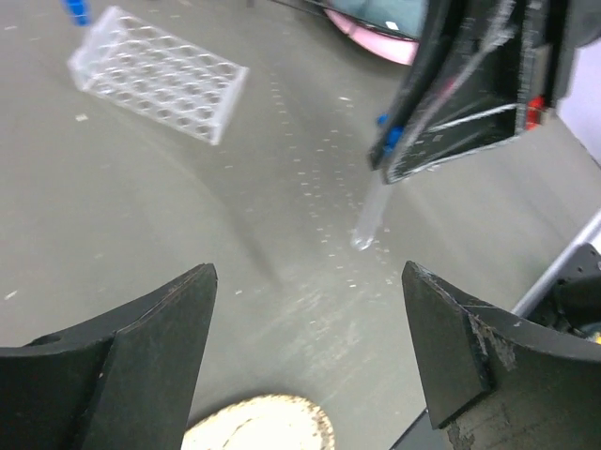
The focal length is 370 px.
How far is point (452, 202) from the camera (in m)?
0.437
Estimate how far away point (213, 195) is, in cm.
34.5
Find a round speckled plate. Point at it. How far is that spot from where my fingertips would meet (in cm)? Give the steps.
Where the fingertips would meet: pixel (307, 272), depth ~ 14.9 cm
Round speckled plate: pixel (268, 422), depth ~ 29.3 cm
Ahead = object depth - fingertip depth = 29.3 - 14.9 = 14.4 cm
Right of the fingertips ~ -3.1 cm
Down from the fingertips ~ 14.0 cm
Total distance = sqrt(ahead**2 + right**2 + down**2) = sqrt(14.4**2 + (-3.1)**2 + 14.0**2) = 20.3 cm
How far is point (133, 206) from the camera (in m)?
0.318
